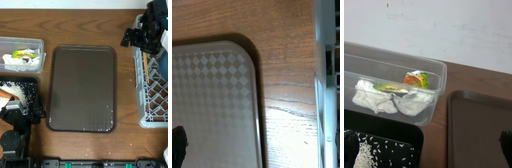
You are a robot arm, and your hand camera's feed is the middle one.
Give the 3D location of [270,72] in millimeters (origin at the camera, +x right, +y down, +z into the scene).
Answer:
(22, -16, 222)

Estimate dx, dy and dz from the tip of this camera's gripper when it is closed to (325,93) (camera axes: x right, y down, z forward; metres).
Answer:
(0.047, -0.028, 0.009)

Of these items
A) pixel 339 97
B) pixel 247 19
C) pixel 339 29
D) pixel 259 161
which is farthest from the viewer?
pixel 259 161

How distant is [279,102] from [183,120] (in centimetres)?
20.5

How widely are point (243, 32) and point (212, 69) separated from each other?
0.082m

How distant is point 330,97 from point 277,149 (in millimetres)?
175

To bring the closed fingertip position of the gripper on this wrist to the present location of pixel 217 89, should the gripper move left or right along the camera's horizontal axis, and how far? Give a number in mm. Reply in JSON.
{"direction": "left", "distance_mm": 67}

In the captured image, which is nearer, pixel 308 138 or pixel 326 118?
pixel 326 118

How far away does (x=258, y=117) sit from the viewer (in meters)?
0.244

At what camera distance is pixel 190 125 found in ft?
1.000

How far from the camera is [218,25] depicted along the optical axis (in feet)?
0.772

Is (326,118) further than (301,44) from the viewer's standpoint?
No

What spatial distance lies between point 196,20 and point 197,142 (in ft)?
0.765

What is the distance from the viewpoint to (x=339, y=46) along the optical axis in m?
0.172

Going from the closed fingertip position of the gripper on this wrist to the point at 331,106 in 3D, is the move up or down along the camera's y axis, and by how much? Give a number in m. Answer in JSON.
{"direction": "up", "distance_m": 0.019}

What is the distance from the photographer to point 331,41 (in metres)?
0.099

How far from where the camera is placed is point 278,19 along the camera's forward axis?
0.201 m

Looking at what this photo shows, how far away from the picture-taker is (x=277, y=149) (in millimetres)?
248

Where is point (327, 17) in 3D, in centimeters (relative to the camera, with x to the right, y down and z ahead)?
(4.5, -4.2, 9.4)

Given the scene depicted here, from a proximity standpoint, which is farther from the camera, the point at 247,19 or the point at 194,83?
the point at 194,83

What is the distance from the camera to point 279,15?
0.200 meters

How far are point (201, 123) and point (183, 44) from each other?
0.151 meters

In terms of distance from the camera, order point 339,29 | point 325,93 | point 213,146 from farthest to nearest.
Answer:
1. point 213,146
2. point 339,29
3. point 325,93

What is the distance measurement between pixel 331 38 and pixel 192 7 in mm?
232

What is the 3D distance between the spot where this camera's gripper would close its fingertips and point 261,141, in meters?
0.173

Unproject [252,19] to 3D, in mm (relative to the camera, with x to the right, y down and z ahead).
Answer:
(-4, -92, 214)

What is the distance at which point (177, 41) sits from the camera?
0.892 feet
